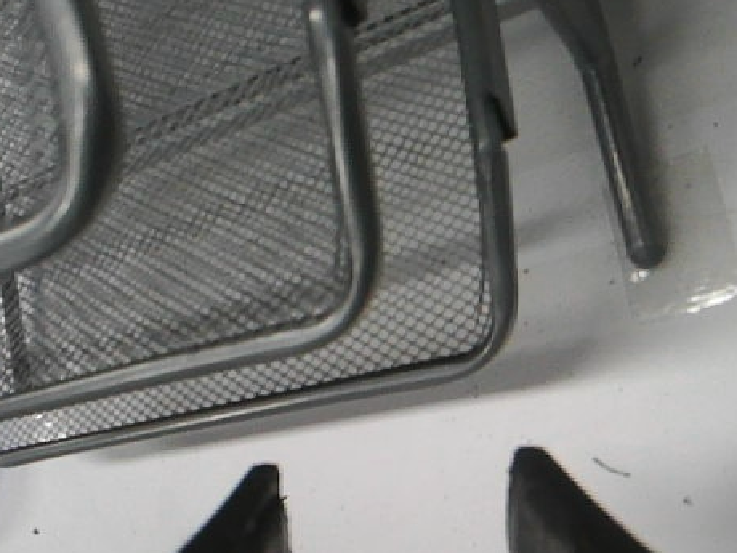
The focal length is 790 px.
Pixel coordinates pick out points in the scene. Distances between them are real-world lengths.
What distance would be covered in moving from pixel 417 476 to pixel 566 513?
0.164 meters

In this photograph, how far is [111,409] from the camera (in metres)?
0.282

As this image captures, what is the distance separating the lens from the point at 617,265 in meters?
0.224

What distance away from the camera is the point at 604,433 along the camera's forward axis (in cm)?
22.0

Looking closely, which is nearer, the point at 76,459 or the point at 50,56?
the point at 50,56

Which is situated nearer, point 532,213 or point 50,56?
point 50,56

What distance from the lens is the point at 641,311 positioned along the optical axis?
0.219 metres

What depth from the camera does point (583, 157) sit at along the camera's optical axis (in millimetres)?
234

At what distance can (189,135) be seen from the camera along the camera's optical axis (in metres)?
0.318

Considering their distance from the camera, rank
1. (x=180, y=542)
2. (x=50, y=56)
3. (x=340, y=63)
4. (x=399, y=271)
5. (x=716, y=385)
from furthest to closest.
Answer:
(x=180, y=542) > (x=399, y=271) > (x=716, y=385) > (x=340, y=63) > (x=50, y=56)

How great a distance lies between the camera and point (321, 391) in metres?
0.222

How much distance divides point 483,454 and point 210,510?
0.120 m

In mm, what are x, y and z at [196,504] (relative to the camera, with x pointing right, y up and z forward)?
(-67, -89, 308)

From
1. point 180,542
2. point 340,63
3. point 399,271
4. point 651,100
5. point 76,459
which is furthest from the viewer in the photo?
point 76,459

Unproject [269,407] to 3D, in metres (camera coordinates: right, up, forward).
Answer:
(-0.029, -0.039, 0.233)

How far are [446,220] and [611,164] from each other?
57 mm

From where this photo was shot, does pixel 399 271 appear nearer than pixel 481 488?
No

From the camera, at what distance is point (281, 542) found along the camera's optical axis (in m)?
0.104

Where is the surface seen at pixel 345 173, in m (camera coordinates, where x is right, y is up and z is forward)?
(-0.004, 0.016, 0.126)

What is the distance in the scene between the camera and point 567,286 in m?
0.232

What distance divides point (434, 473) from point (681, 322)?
8.8 cm

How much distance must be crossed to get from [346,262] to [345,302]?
0.010m

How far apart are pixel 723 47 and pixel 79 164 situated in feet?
0.604
